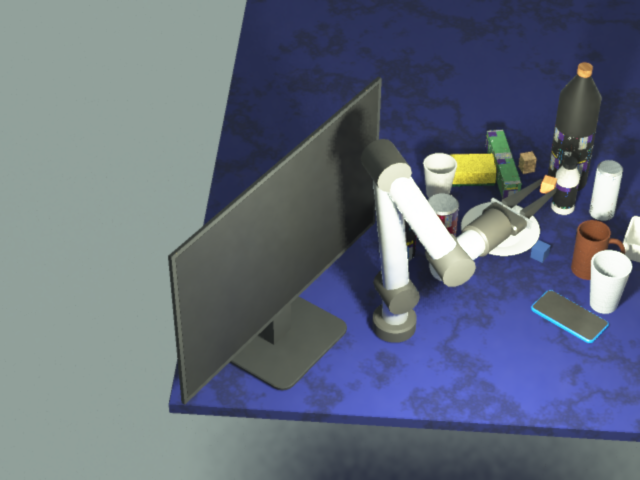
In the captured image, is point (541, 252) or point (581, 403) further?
point (541, 252)

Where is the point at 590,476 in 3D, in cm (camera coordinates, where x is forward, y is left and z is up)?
(381.7, -71.0, -62.1)

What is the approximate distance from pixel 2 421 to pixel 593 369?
1.79m

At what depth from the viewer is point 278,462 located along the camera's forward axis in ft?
12.61

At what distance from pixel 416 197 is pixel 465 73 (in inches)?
39.39

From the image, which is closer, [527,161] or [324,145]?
[324,145]

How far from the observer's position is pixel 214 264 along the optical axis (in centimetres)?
250.9

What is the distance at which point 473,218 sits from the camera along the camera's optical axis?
3133 mm

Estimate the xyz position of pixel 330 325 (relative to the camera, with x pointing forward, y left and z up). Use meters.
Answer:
(2.904, -0.021, -0.171)

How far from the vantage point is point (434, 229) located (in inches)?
102.73

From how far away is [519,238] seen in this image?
309.8cm

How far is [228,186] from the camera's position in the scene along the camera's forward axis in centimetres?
322.0

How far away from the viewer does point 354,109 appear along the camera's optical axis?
2.70 m

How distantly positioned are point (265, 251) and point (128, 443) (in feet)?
4.62

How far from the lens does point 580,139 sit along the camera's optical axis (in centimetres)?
310.8

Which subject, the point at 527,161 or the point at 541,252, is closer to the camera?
the point at 541,252

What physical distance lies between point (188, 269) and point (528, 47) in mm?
1471
